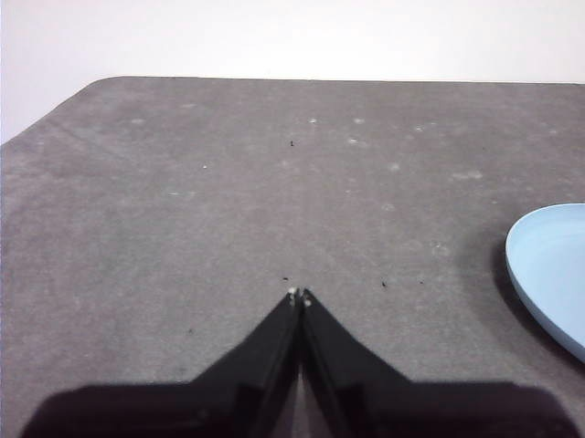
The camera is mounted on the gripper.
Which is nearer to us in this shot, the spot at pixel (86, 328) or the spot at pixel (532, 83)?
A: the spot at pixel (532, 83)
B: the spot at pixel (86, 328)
B
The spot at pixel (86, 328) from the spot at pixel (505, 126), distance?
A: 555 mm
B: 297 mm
A
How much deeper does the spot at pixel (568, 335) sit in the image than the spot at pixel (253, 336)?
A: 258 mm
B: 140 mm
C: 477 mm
B
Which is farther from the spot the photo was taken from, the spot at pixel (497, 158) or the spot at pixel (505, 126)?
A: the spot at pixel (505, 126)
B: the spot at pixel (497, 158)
A
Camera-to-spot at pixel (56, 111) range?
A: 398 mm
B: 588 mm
B
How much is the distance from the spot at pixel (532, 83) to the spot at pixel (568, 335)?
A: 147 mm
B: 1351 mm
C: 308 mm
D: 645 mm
D
